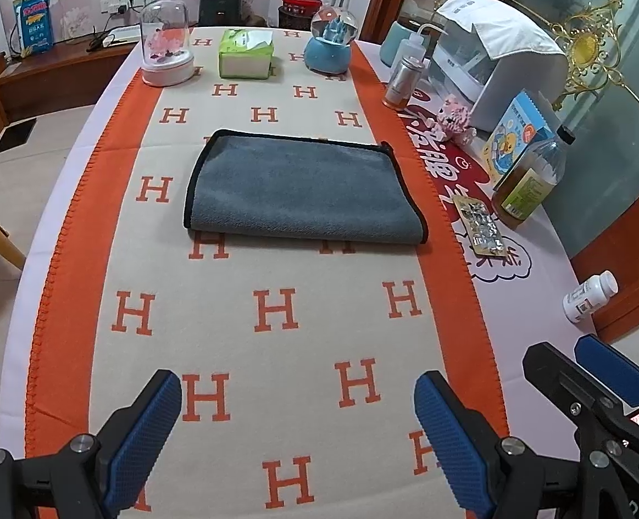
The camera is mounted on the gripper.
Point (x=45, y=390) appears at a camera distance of 236 millimetres.
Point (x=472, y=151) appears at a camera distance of 625 millimetres.
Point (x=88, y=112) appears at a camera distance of 1538 millimetres.
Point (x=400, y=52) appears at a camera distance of 673 millimetres.
